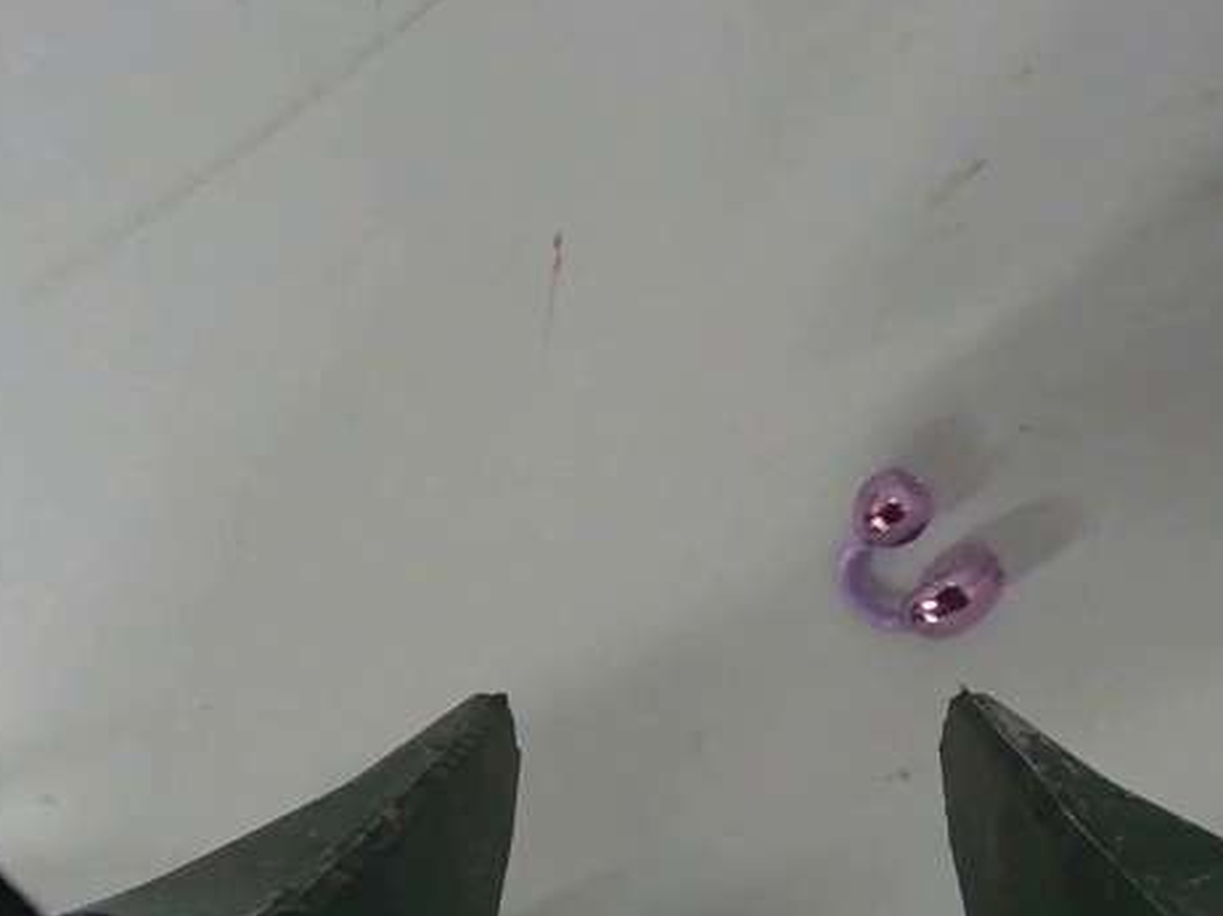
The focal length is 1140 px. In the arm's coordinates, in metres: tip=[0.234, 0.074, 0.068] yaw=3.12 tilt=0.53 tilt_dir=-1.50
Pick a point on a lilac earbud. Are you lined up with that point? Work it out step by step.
Lilac earbud: at (951, 596)
Going straight down, the gripper lands at: (746, 574)
Error right in the picture ≈ 0.034 m
Error up in the picture ≈ 0.001 m
Picture right, in the arm's axes = (cos(yaw), sin(yaw)) = (cos(3.12), sin(3.12)) = (-1.000, 0.022)
Picture up, in the arm's axes = (-sin(yaw), cos(yaw)) = (-0.022, -1.000)
Move = error right · picture right + error up · picture up = 0.034 · (-1.000, 0.022) + 0.001 · (-0.022, -1.000) = (-0.034, 0.000) m
Target = tip + move = (0.234, 0.074) + (-0.034, 0.000) = (0.200, 0.074) m
Length of the move = √((-0.034)² + 0.000²) = 0.034 m
Lined up (within 0.02 m)? 0.034 ≥ 0.02, so no
